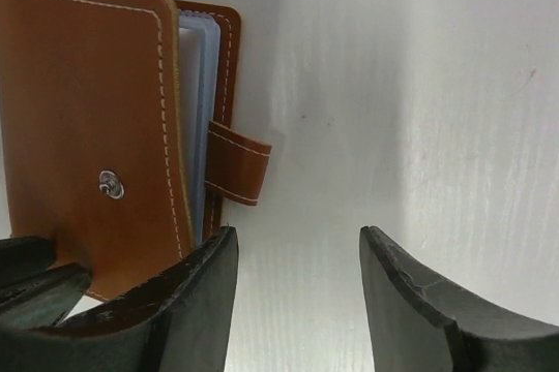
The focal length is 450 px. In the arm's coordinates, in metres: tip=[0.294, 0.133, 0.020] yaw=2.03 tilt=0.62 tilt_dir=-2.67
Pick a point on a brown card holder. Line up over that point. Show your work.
Brown card holder: pixel (86, 37)
Spot straight below the gripper: (298, 220)
Offset right in the picture ≈ -0.054 m
Offset up in the picture ≈ 0.062 m
Picture right, in the arm's axes = (cos(yaw), sin(yaw)) = (cos(2.03), sin(2.03)) = (-0.443, 0.896)
Picture up, in the arm's axes = (-sin(yaw), cos(yaw)) = (-0.896, -0.443)
Move = offset right × picture right + offset up × picture up = -0.054 × (-0.443, 0.896) + 0.062 × (-0.896, -0.443) = (-0.032, -0.076) m
Goal = tip + move = (0.294, 0.133) + (-0.032, -0.076) = (0.262, 0.057) m
Distance to move = √((-0.032)² + (-0.076)²) = 0.082 m
Lined up already (within 0.02 m)? 0.082 ≥ 0.02, so no
